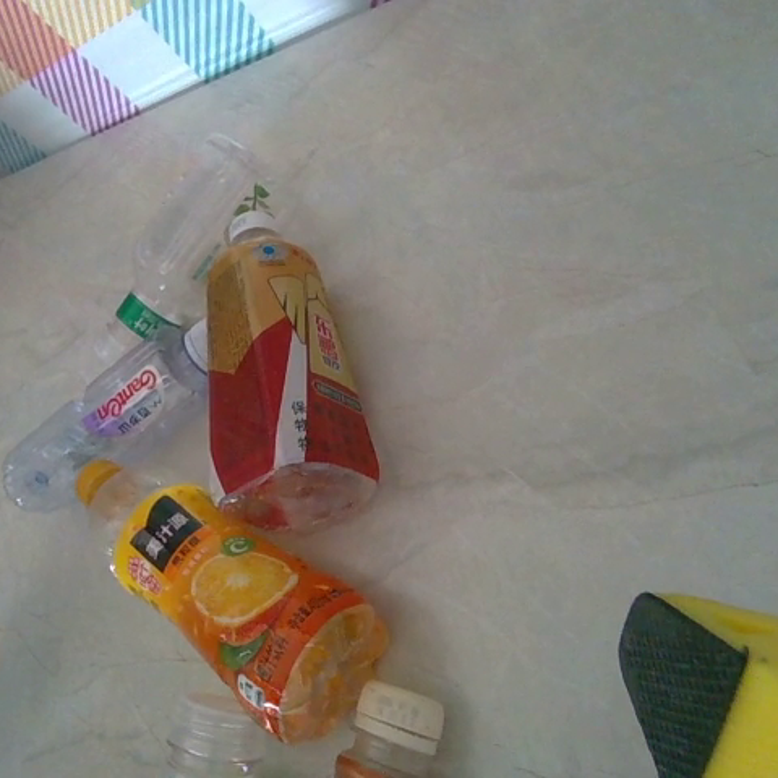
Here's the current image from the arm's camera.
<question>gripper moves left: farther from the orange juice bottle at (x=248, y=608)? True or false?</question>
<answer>false</answer>
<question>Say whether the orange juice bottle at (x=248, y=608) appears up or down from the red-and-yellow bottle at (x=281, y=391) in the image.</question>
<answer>down</answer>
